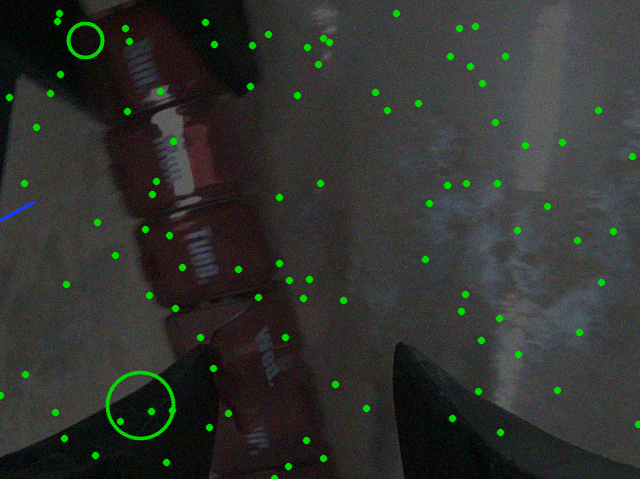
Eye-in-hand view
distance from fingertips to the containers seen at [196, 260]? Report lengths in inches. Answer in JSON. {"answer_in": 1.7}
